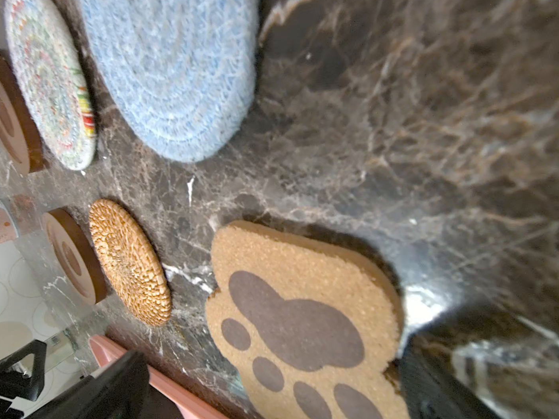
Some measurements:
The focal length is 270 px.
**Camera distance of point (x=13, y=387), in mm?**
Around 314mm.

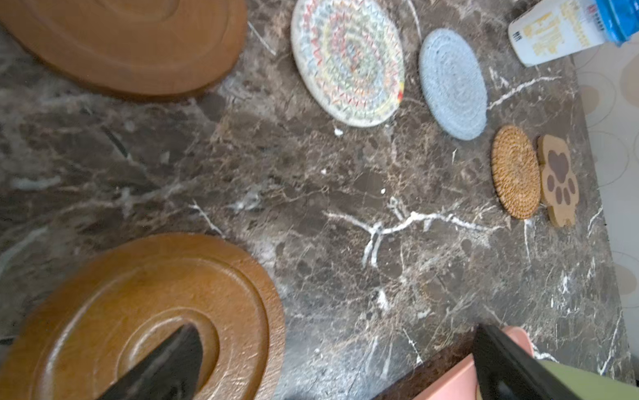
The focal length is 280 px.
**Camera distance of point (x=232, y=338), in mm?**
Around 149mm.

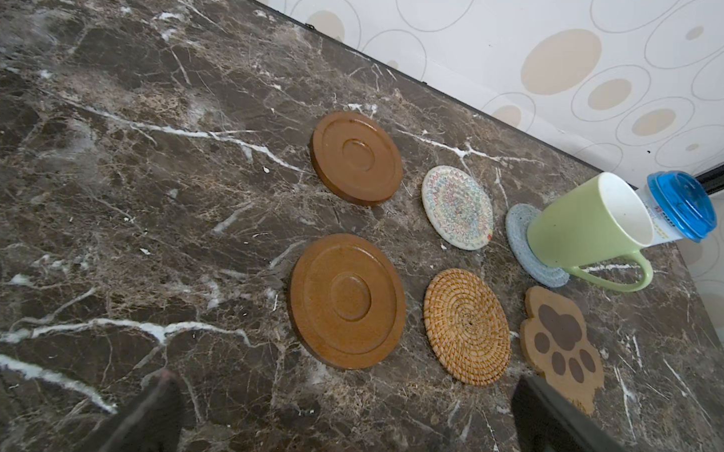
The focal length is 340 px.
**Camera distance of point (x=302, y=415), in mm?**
Around 253mm.

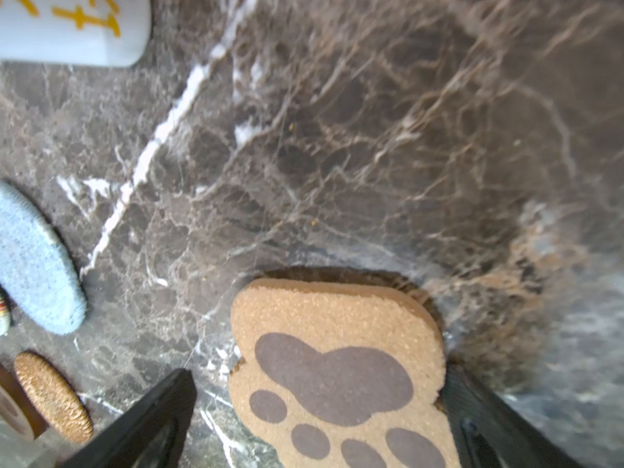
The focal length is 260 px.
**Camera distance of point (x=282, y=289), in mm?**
Around 101mm.

